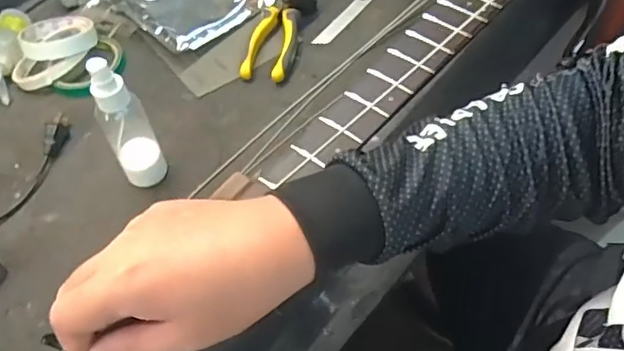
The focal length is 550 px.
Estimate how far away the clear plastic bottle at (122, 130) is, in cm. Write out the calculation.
Edge pixels: (93, 57), (154, 187)
Real size ≈ 12.5 cm
Apparent size = √((154 − 93)² + (187 − 57)²) = 144 px
Distance from the camera = focal length × real size / apparent size = 550 × 12.5 / 144 = 47.7 cm
